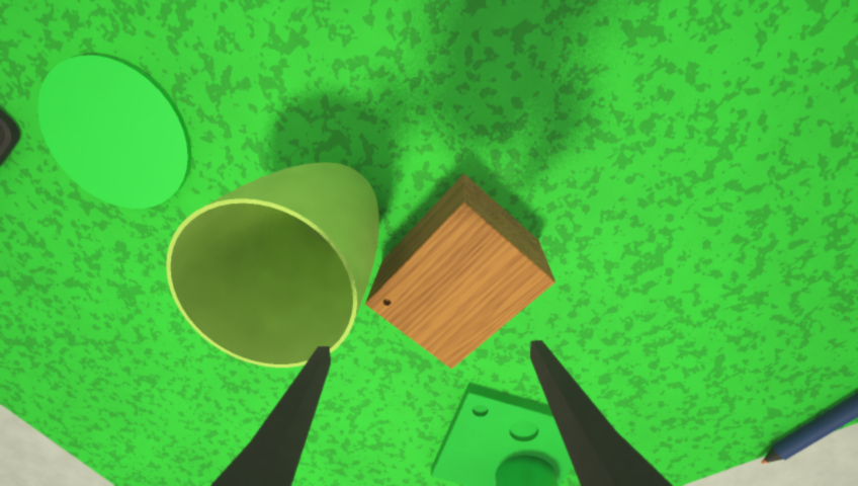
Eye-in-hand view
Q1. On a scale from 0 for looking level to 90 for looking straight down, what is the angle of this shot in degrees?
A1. 65°

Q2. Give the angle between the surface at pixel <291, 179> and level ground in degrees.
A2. 87°

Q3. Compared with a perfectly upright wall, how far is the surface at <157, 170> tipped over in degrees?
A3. 90°

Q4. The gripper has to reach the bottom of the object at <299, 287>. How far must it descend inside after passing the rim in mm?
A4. 99 mm

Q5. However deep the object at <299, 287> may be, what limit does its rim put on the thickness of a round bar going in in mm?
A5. 72 mm

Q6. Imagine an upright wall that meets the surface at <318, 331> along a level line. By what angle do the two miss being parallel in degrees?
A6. 2°

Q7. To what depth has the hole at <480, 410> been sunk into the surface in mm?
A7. 4 mm

